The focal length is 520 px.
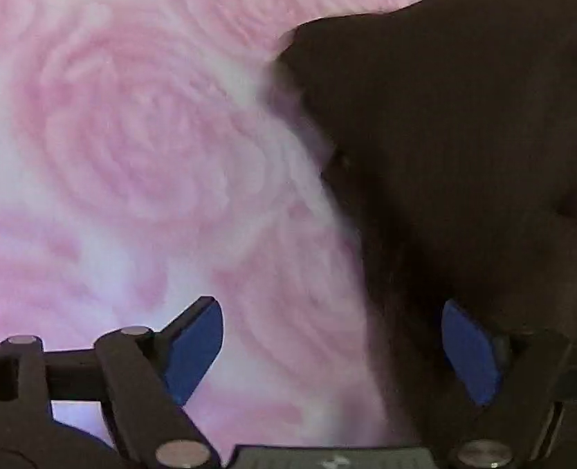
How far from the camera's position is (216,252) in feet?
0.671

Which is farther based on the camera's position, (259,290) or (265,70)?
(265,70)

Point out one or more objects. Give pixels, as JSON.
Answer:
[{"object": "dark brown garment", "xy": [483, 127]}]

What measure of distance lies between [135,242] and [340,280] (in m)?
0.087

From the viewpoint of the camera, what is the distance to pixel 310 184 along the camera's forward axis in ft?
0.784

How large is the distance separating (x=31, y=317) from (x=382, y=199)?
14.9 cm

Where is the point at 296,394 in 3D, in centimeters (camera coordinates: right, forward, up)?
(0.2, 19.2, -6.2)

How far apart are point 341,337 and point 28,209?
0.134m

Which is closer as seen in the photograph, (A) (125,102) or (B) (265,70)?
(A) (125,102)

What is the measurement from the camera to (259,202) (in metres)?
0.223

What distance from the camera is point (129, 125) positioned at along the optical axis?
212 millimetres

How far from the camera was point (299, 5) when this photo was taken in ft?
0.974

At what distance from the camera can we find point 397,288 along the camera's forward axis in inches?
8.55

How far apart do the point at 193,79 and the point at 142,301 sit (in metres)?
0.113

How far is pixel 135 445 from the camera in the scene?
0.218ft

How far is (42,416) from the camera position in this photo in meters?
0.068

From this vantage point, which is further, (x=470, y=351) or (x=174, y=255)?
(x=174, y=255)

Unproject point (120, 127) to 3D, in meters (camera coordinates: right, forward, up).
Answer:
(-0.073, 0.210, 0.044)
